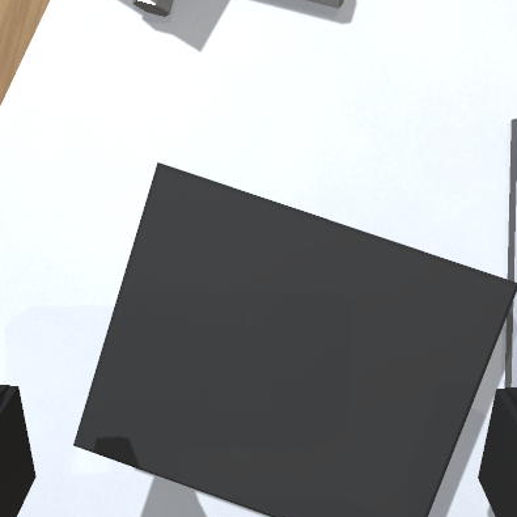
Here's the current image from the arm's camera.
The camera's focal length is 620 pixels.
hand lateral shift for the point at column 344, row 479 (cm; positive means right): 1.5
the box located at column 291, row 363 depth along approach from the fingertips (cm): 2.1
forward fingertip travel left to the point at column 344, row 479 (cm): 1.3
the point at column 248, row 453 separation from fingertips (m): 0.023
